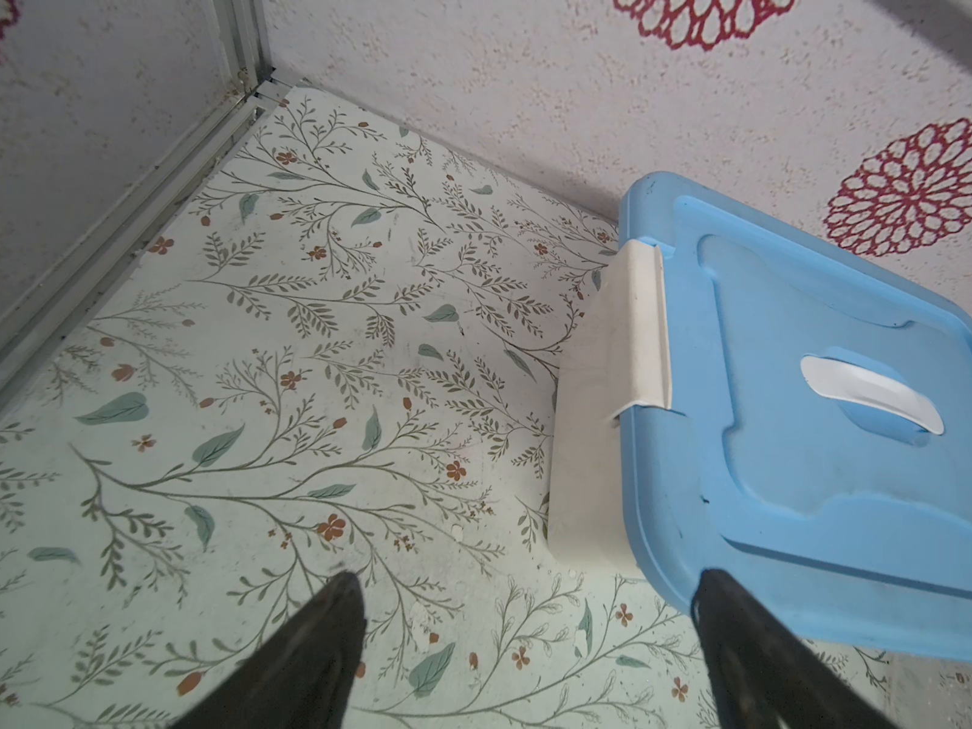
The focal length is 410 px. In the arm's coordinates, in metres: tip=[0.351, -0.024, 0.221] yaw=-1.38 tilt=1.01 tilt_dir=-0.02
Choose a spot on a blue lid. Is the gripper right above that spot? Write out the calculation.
Blue lid: at (859, 489)
Where the gripper would land: (425, 605)
Offset right in the picture ≈ 0.189 m
Offset up in the picture ≈ 0.045 m
Picture right, in the arm's axes = (cos(yaw), sin(yaw)) = (cos(-1.38), sin(-1.38)) = (0.190, -0.982)
Picture up, in the arm's axes = (-sin(yaw), cos(yaw)) = (0.982, 0.190)
Move = offset right × picture right + offset up × picture up = 0.189 × (0.190, -0.982) + 0.045 × (0.982, 0.190) = (0.080, -0.177) m
New position = tip + move = (0.351, -0.024) + (0.080, -0.177) = (0.431, -0.201) m
Length of the move = √(0.080² + (-0.177)²) = 0.194 m
Lined up (within 0.02 m)? 0.194 ≥ 0.02, so no
